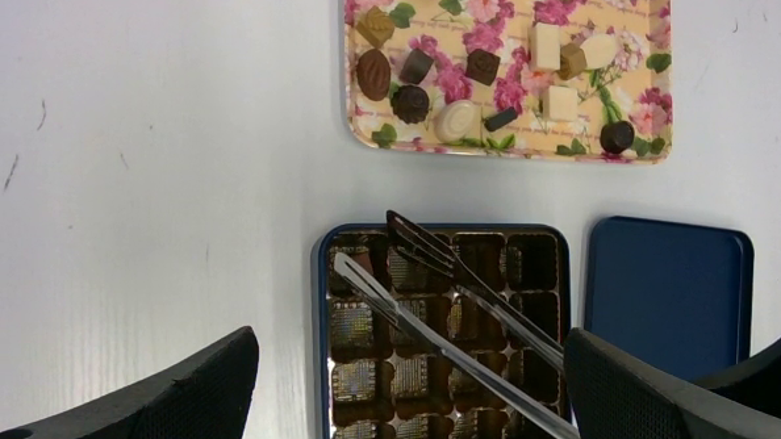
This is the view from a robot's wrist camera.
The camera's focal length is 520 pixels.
**What side-to-side motion aligns the claw with the navy-blue lid located at 667,300?**
right: 23.3 cm

**How far off is the floral tray located at 483,9 from the hand's fingertips?**
36.6 cm

**In 3D, how far are the fingertips from the chocolate located at 483,63?**
32.7 cm

**How much more must the gripper move forward for its fingers to be level with the navy-blue lid located at 667,300?**
21.0 cm

